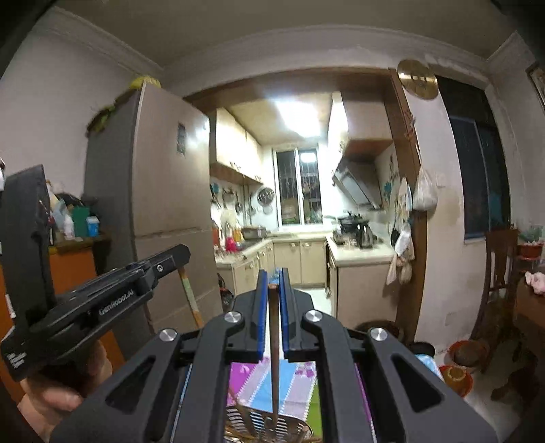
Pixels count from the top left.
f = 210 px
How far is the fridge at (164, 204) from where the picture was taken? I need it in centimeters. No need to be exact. Close to 84 centimeters.
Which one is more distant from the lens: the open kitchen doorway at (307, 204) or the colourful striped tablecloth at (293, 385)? It would be the open kitchen doorway.
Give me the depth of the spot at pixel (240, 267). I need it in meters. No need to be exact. The depth is 1.83 meters.
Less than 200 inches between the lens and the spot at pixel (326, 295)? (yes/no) yes
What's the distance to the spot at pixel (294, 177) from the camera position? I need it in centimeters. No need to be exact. 354 centimeters or so.
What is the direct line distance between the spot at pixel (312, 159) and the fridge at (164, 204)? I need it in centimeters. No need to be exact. 305 centimeters or so.
